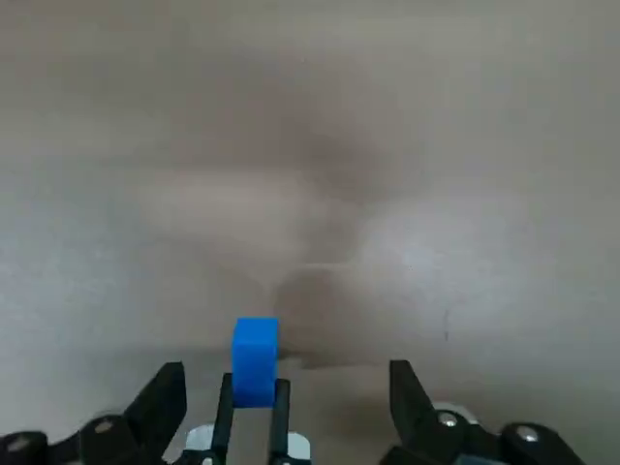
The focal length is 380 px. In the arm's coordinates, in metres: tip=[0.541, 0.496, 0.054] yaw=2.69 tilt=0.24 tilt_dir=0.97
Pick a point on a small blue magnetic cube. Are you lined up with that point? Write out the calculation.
Small blue magnetic cube: pixel (255, 339)
Going straight down, the gripper lands at: (298, 305)
Offset right in the image ≈ -0.012 m
Offset up in the image ≈ 0.020 m (measured parallel to the ground, though from here the point appears below the landing spot)
Image right, in the arm's axes = (cos(yaw), sin(yaw)) = (cos(2.69), sin(2.69)) = (-0.900, 0.436)
Image up, in the arm's axes = (-sin(yaw), cos(yaw)) = (-0.436, -0.900)
Move = offset right × image right + offset up × image up = -0.012 × (-0.900, 0.436) + 0.020 × (-0.436, -0.900) = (0.002, -0.023) m
New position = tip + move = (0.541, 0.496) + (0.002, -0.023) = (0.543, 0.473) m
Distance to move = √(0.002² + (-0.023)²) = 0.023 m
Lined up (within 0.02 m)? 0.023 ≥ 0.02, so no
